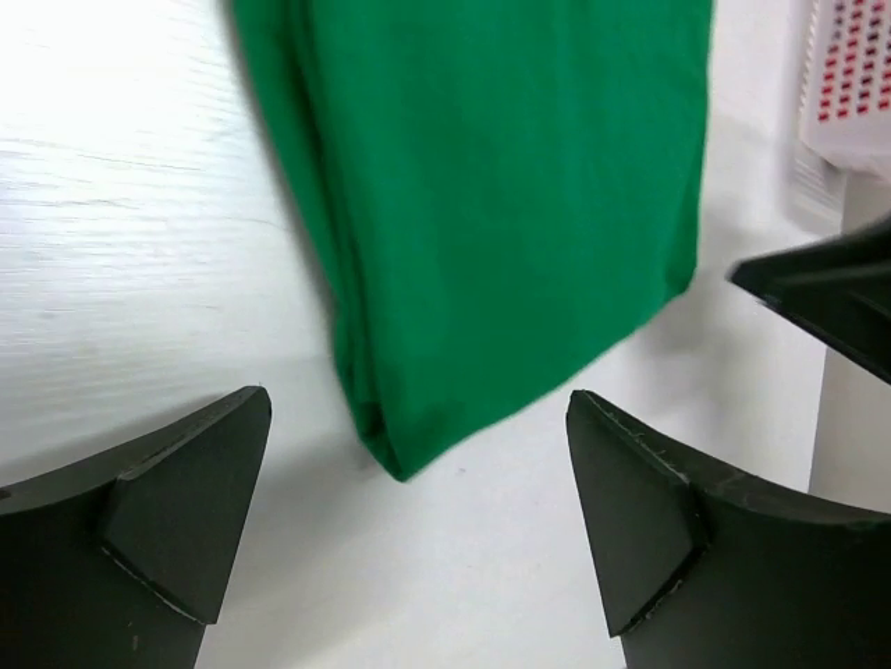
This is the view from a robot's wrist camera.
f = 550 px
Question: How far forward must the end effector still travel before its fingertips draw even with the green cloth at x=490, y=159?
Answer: Approx. 100 mm

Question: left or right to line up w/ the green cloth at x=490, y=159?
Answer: Right

